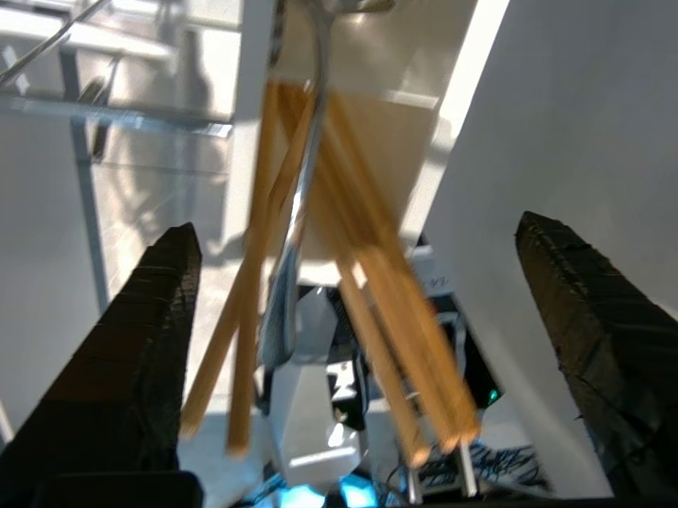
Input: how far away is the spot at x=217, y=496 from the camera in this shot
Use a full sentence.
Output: The spot at x=217, y=496 sits 141.7 cm from the camera.
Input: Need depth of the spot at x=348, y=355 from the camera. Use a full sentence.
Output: The spot at x=348, y=355 sits 79.6 cm from the camera.
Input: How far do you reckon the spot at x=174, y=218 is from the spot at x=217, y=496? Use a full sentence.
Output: As the crow flies, the spot at x=174, y=218 to the spot at x=217, y=496 is 99.7 cm.
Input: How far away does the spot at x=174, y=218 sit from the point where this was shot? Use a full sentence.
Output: The scene depth at the spot at x=174, y=218 is 83.2 cm.
